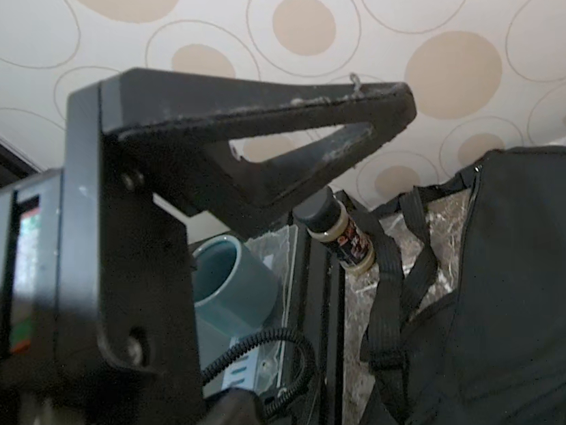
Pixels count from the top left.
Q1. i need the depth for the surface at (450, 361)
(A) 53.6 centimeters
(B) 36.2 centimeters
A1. (B) 36.2 centimeters

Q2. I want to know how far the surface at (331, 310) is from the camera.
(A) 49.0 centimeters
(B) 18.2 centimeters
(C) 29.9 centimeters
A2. (A) 49.0 centimeters

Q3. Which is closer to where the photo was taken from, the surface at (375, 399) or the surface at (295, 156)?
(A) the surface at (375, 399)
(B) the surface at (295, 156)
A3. (B) the surface at (295, 156)

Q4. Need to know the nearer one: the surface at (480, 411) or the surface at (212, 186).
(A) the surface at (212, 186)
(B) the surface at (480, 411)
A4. (A) the surface at (212, 186)

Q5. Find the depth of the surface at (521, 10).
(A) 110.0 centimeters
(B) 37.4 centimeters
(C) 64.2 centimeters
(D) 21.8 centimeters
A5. (B) 37.4 centimeters

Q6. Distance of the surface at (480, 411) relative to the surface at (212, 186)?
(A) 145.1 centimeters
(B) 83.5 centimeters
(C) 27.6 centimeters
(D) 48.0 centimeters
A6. (C) 27.6 centimeters

